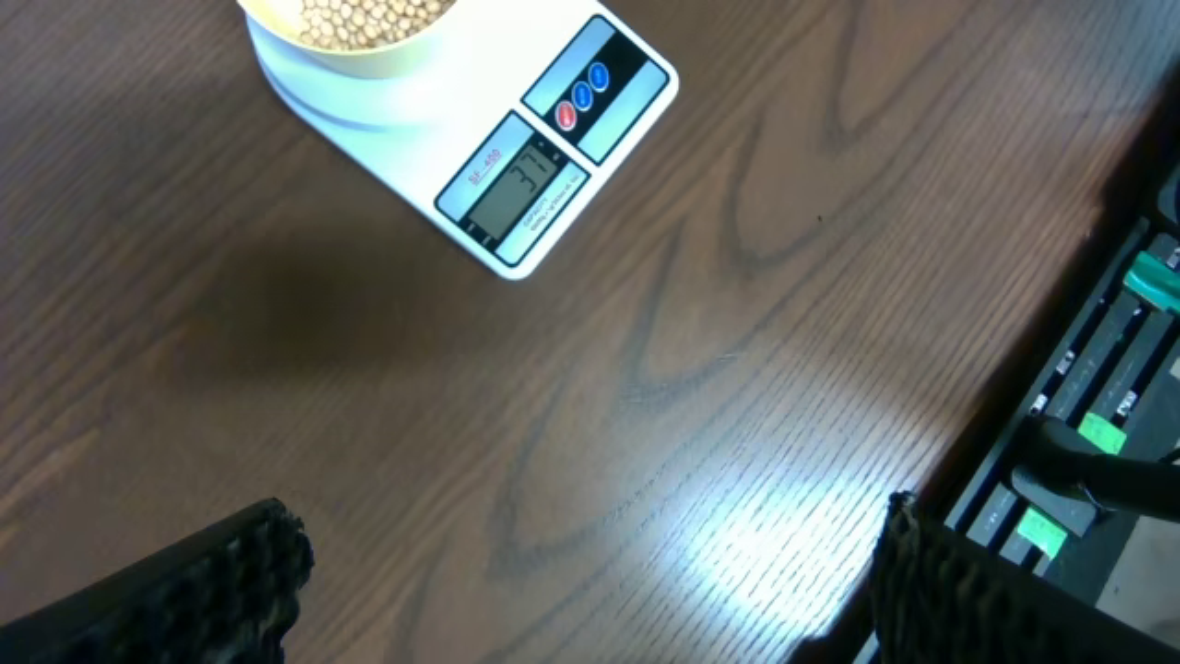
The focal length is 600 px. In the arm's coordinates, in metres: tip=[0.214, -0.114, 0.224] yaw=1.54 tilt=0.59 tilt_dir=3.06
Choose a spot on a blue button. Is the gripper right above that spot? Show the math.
Blue button: at (600, 74)
Going straight down, the gripper lands at: (577, 451)
Gap right in the image ≈ 0.009 m
Gap up in the image ≈ 0.205 m
Image right, in the arm's axes = (cos(yaw), sin(yaw)) = (cos(1.54), sin(1.54)) = (0.031, 1.000)
Image up, in the arm's axes = (-sin(yaw), cos(yaw)) = (-1.000, 0.031)
Move = gap right × image right + gap up × image up = 0.009 × (0.031, 1.000) + 0.205 × (-1.000, 0.031) = (-0.205, 0.015) m
Target = tip + move = (0.214, -0.114) + (-0.205, 0.015) = (0.009, -0.099) m
Distance to move = √((-0.205)² + 0.015²) = 0.206 m
Lined up (within 0.02 m)? 0.206 ≥ 0.02, so no
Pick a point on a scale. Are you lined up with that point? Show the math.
Scale: at (498, 122)
Going straight down, the gripper lands at: (577, 451)
Gap right in the image ≈ -0.045 m
Gap up in the image ≈ 0.175 m
Image right, in the arm's axes = (cos(yaw), sin(yaw)) = (cos(1.54), sin(1.54)) = (0.031, 1.000)
Image up, in the arm's axes = (-sin(yaw), cos(yaw)) = (-1.000, 0.031)
Move = gap right × image right + gap up × image up = -0.045 × (0.031, 1.000) + 0.175 × (-1.000, 0.031) = (-0.176, -0.040) m
Target = tip + move = (0.214, -0.114) + (-0.176, -0.040) = (0.038, -0.154) m
Distance to move = √((-0.176)² + (-0.040)²) = 0.180 m
Lined up (within 0.02 m)? 0.180 ≥ 0.02, so no
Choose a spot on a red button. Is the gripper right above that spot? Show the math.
Red button: at (566, 113)
Going straight down, the gripper lands at: (577, 451)
Gap right in the image ≈ -0.010 m
Gap up in the image ≈ 0.183 m
Image right, in the arm's axes = (cos(yaw), sin(yaw)) = (cos(1.54), sin(1.54)) = (0.031, 1.000)
Image up, in the arm's axes = (-sin(yaw), cos(yaw)) = (-1.000, 0.031)
Move = gap right × image right + gap up × image up = -0.010 × (0.031, 1.000) + 0.183 × (-1.000, 0.031) = (-0.183, -0.004) m
Target = tip + move = (0.214, -0.114) + (-0.183, -0.004) = (0.031, -0.118) m
Distance to move = √((-0.183)² + (-0.004)²) = 0.183 m
Lined up (within 0.02 m)? 0.183 ≥ 0.02, so no
